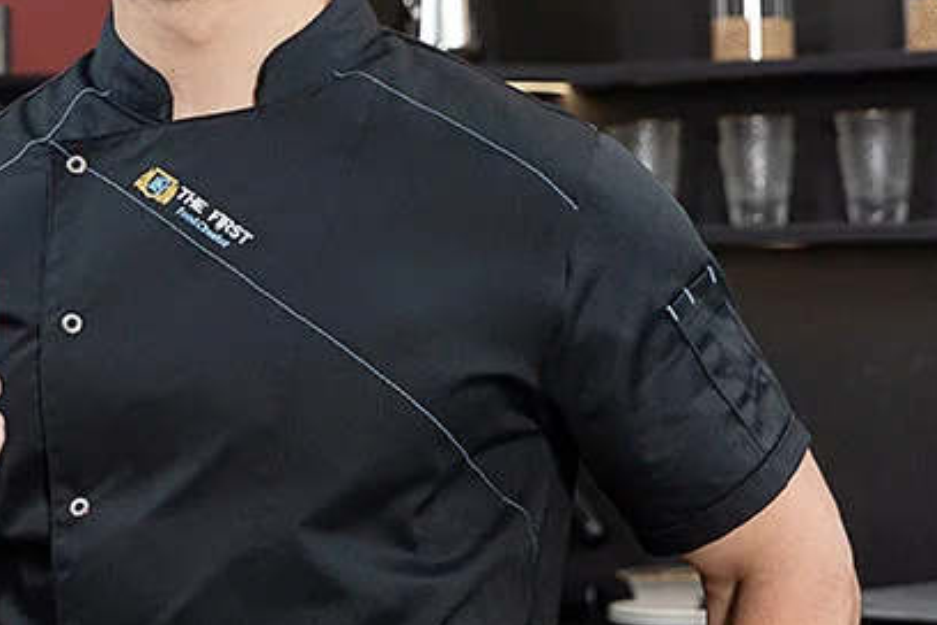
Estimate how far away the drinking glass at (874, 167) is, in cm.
429.3
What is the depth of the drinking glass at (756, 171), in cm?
439.5
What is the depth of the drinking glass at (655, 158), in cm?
443.8
